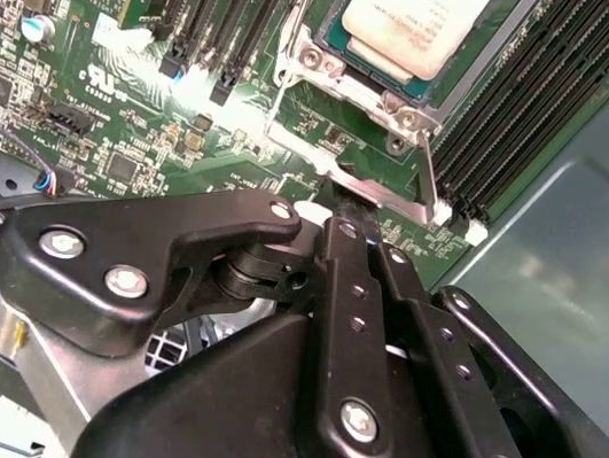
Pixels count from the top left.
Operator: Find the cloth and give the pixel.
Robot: not in the image
